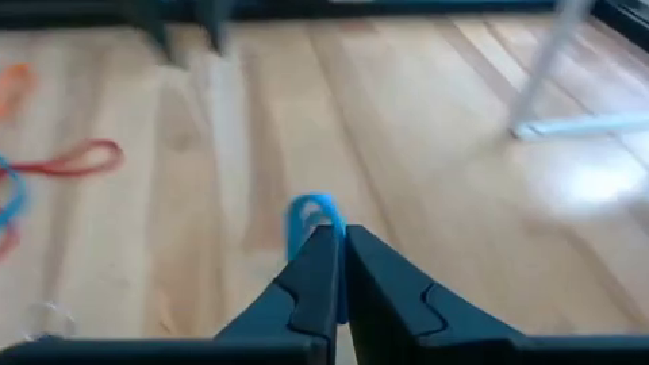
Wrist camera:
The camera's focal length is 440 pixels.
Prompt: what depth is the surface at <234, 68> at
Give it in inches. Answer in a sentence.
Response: From the viewpoint of this photo, the surface at <234, 68> is 15.0 inches away.

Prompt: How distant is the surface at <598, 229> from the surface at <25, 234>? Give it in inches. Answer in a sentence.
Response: The surface at <598, 229> lies at a distance from the surface at <25, 234> of about 13.7 inches.

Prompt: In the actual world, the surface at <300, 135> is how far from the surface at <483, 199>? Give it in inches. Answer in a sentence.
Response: Measured in 3D, the distance from the surface at <300, 135> to the surface at <483, 199> is 5.3 inches.

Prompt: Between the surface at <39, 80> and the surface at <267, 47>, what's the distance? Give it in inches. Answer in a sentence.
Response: distance from the surface at <39, 80> to the surface at <267, 47> is roughly 7.6 inches

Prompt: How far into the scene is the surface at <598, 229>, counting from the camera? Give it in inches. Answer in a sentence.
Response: The distance from the camera to the surface at <598, 229> is 11.3 inches.

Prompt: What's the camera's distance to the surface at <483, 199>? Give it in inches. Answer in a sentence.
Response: In this image, the depth of the surface at <483, 199> is roughly 11.6 inches.

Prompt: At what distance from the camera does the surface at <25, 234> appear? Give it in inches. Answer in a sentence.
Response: Measured from the camera, the surface at <25, 234> is 9.5 inches away.

